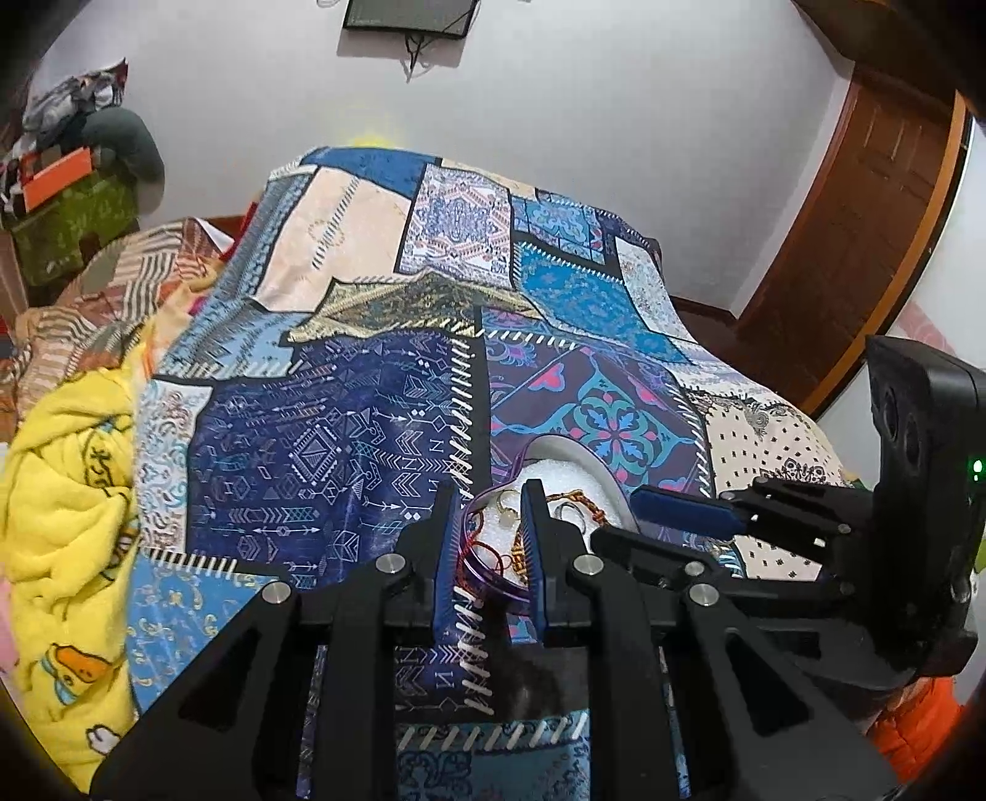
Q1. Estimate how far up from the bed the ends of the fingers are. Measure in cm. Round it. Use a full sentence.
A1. To bring its tips level with the bed, the hand must descend 7 cm.

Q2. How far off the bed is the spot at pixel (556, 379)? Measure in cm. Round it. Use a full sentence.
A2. The spot at pixel (556, 379) is 0 cm above the bed.

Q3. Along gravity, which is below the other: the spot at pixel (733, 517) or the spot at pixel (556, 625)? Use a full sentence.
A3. The one that's lower is the spot at pixel (733, 517).

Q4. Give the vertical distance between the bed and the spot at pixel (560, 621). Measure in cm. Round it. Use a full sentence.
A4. The spot at pixel (560, 621) is 11 cm above the bed.

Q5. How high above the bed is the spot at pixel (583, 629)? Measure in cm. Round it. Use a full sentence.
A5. Measured up from the bed, the spot at pixel (583, 629) is at 11 cm.

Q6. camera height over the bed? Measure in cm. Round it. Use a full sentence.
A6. The camera is 18 cm above the bed.

